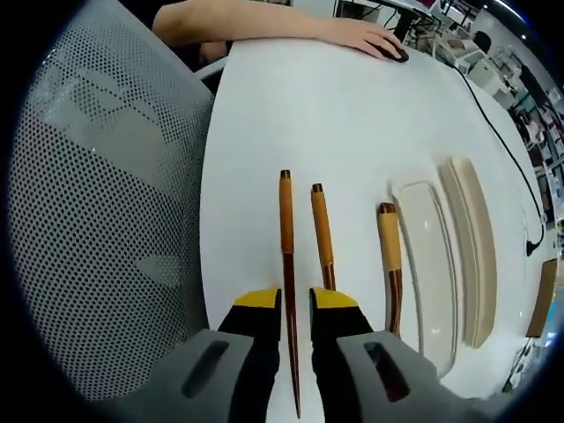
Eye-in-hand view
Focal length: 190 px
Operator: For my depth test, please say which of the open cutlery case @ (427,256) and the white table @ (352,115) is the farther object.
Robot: white table
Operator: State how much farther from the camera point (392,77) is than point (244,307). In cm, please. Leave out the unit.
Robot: 12.0
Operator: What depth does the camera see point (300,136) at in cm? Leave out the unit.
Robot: 15.8
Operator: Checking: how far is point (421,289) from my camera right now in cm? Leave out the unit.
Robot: 12.2
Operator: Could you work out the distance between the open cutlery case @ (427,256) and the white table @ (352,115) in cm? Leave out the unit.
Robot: 15.6
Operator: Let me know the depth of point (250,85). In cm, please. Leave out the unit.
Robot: 17.7
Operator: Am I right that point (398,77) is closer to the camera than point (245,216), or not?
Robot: Nope
